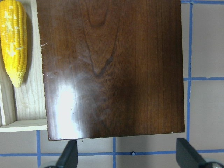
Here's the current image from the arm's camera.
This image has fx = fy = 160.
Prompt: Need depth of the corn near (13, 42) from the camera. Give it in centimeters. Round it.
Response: About 33 centimeters.

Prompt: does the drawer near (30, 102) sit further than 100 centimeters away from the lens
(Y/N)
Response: N.

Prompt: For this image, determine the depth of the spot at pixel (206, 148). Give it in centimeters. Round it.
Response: About 53 centimeters.

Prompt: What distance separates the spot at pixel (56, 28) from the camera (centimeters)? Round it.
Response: About 29 centimeters.

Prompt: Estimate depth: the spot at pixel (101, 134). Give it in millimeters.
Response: About 305 millimeters.

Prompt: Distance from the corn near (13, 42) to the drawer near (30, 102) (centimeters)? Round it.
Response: About 14 centimeters.

